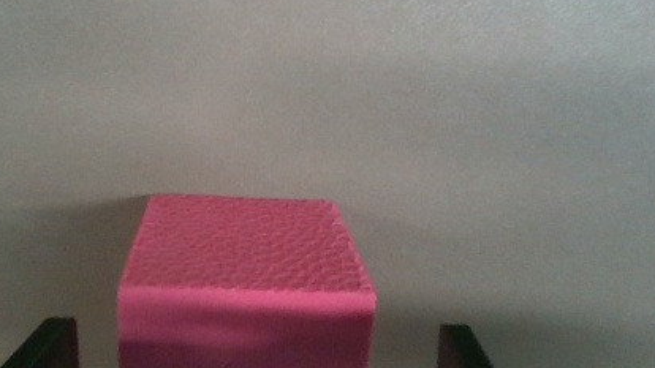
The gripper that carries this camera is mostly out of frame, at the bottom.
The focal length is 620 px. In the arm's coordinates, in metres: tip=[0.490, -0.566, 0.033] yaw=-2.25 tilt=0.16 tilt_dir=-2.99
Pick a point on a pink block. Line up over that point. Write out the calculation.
Pink block: at (249, 299)
Going straight down, the gripper lands at: (259, 355)
Gap right in the image ≈ -0.002 m
Gap up in the image ≈ 0.027 m
Image right, in the arm's axes = (cos(yaw), sin(yaw)) = (cos(-2.25), sin(-2.25)) = (-0.628, -0.778)
Image up, in the arm's axes = (-sin(yaw), cos(yaw)) = (0.778, -0.628)
Move = gap right · image right + gap up · image up = -0.002 · (-0.628, -0.778) + 0.027 · (0.778, -0.628) = (0.022, -0.015) m
New position = tip + move = (0.490, -0.566) + (0.022, -0.015) = (0.512, -0.581) m
Distance to move = √(0.022² + (-0.015)²) = 0.027 m
Already lined up (within 0.02 m)? 0.027 ≥ 0.02, so no
